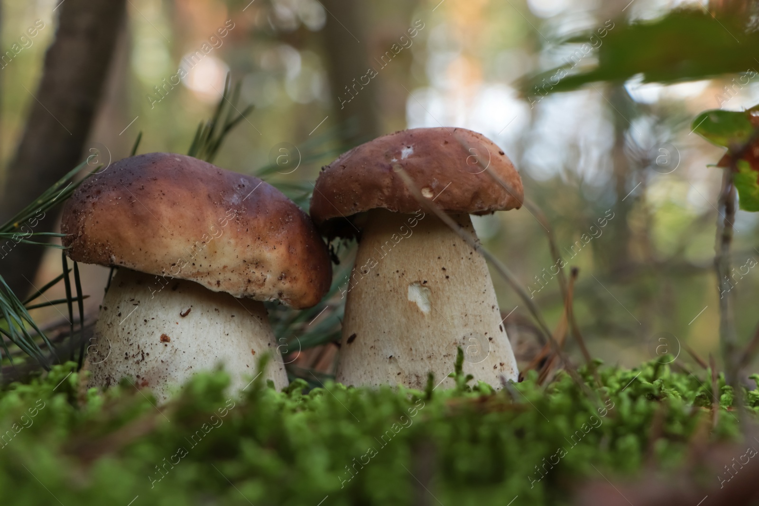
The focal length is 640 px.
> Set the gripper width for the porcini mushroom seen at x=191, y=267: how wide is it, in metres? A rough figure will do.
0.09 metres
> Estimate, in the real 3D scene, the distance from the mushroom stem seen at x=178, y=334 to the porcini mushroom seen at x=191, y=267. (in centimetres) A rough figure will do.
3 centimetres
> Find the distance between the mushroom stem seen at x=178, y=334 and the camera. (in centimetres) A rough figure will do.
21 centimetres
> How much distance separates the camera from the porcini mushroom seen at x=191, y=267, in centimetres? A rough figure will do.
19 centimetres
